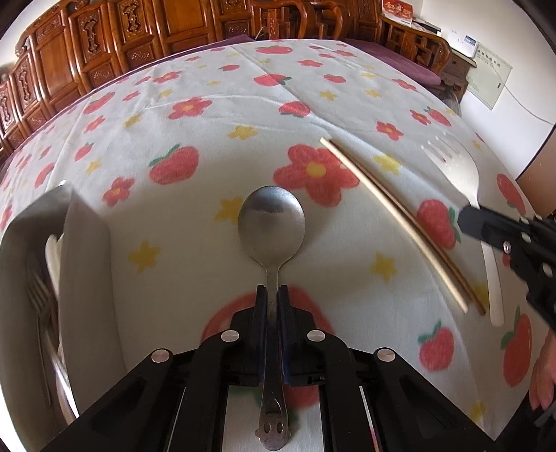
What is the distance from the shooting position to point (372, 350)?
11.1 cm

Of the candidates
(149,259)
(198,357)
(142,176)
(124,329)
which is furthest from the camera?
(142,176)

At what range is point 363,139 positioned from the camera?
0.207 metres

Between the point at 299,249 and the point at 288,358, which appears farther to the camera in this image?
the point at 299,249

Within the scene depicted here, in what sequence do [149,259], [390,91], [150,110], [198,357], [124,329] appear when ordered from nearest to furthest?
[198,357]
[124,329]
[149,259]
[150,110]
[390,91]

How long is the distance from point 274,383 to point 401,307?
0.300 ft

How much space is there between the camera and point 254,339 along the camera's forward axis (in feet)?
0.257

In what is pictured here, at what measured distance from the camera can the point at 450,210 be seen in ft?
0.546

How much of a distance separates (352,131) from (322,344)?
210 mm

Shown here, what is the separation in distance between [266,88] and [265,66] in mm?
97

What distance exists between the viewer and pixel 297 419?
0.297 feet

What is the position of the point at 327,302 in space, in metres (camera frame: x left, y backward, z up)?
(-0.030, -0.127, -0.046)

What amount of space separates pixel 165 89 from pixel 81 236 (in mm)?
289

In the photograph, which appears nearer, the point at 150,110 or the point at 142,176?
the point at 142,176

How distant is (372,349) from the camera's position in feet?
0.366

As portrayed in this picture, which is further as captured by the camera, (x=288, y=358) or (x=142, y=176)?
(x=142, y=176)

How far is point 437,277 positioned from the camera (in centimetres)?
13.4

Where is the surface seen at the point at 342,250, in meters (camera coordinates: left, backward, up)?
(-0.043, -0.145, -0.016)

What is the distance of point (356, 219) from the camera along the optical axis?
15.8 cm

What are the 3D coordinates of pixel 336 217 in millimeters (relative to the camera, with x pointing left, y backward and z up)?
(-42, -158, 6)

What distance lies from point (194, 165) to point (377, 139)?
18.5cm

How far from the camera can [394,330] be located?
0.384 feet

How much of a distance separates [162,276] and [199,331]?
4.5 centimetres
